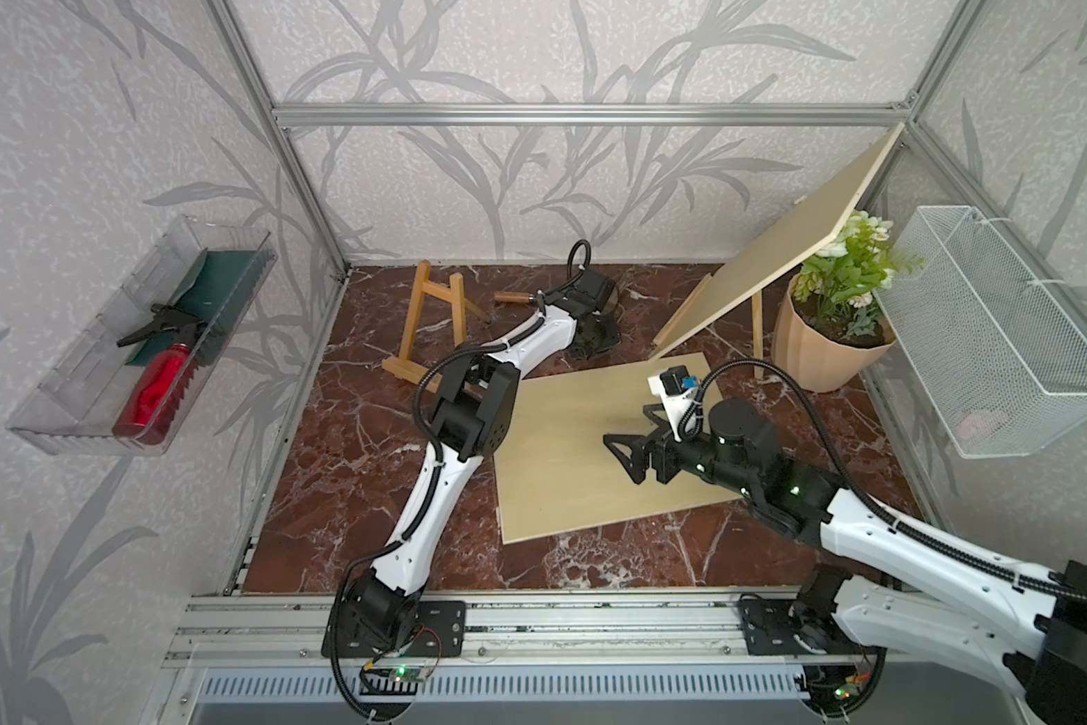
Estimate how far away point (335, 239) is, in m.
1.197
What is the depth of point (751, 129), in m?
1.012
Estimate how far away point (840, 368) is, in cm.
92.7
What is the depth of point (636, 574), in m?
0.804
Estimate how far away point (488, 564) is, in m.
0.811
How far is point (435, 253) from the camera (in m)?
1.251
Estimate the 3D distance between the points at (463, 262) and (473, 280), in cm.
7.6
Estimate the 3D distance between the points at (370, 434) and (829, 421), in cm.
86.3
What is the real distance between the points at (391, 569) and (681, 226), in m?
0.910
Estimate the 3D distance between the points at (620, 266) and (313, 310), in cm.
71.7
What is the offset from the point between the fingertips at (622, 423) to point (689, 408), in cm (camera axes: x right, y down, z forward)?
7.4, -4.1, -10.0
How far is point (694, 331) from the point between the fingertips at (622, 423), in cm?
19.4
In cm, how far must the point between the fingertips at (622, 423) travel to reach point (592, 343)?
21.4
